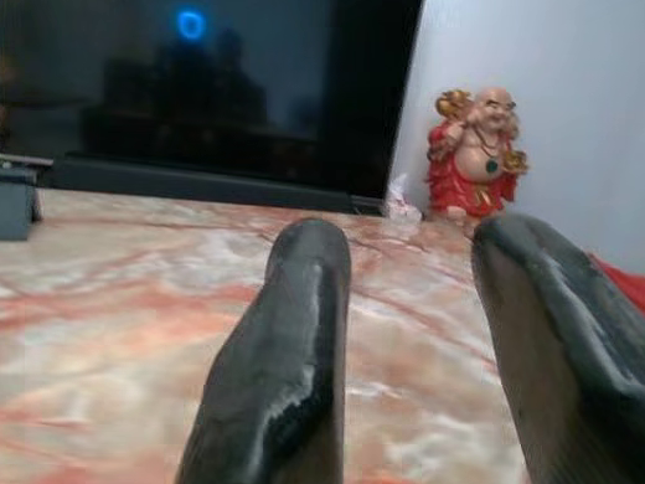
[INFO] estimated depth of the point at [400, 470] (centimetres): 31.7
[INFO] distance camera to the point at [5, 279] (centimetres): 49.6
[INFO] depth of the point at [444, 153] (centimetres): 143.8
[INFO] the point at [444, 153] → the point at [360, 297] length (centimetres): 98.1
